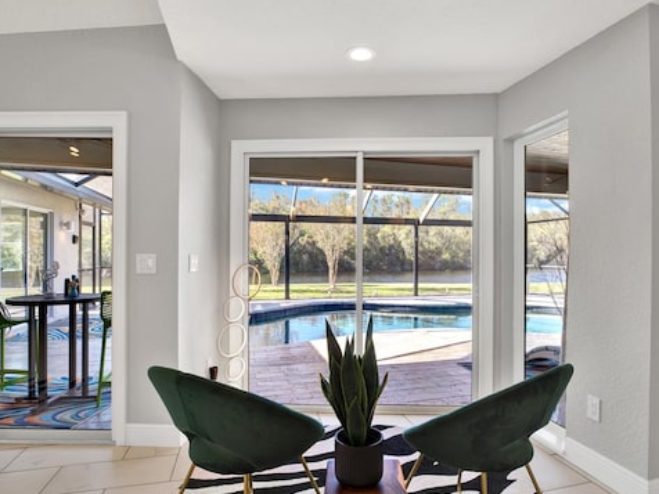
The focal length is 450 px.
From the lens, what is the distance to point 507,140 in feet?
10.9

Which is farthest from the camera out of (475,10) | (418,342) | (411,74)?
(418,342)

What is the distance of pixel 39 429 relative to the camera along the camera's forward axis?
3.08m

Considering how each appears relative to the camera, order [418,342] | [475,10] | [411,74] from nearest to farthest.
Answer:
[475,10], [411,74], [418,342]

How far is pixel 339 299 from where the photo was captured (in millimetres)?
3614

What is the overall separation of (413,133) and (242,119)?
1.33m

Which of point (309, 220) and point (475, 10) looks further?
point (309, 220)

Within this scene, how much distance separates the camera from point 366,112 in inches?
137

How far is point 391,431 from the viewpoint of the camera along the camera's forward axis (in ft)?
10.2

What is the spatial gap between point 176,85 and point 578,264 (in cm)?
269

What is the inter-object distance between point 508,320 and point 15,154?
3.64m

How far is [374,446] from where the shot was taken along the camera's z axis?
152 cm

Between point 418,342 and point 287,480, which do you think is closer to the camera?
point 287,480

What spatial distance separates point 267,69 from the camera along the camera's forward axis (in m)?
3.04

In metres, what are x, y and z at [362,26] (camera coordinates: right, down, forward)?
(0.18, -1.18, 2.45)

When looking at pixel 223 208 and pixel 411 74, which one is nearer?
pixel 411 74

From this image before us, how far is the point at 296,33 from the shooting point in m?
2.55

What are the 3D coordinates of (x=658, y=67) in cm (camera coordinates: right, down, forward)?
(159, -87, 213)

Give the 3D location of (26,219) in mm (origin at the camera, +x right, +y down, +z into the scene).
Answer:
(-2039, -184, 3208)

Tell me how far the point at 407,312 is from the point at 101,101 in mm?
2598

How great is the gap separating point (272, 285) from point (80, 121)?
5.61 ft

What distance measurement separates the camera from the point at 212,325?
3.52 m

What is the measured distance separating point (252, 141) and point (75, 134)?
118 cm
